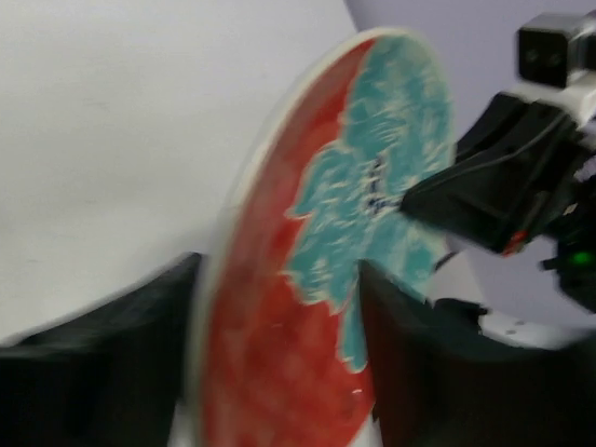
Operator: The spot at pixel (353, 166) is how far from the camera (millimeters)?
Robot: about 204 mm
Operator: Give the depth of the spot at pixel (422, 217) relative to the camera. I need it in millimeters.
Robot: about 262 mm
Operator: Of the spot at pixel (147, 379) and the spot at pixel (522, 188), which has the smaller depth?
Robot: the spot at pixel (147, 379)
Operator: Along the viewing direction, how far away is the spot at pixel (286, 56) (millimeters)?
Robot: about 679 mm
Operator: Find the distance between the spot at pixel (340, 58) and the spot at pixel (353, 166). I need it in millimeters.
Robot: about 62 mm
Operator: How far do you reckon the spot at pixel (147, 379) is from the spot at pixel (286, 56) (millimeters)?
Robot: about 660 mm
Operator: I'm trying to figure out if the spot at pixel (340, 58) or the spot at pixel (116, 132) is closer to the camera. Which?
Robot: the spot at pixel (340, 58)
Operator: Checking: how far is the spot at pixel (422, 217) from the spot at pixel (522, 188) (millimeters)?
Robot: about 71 mm
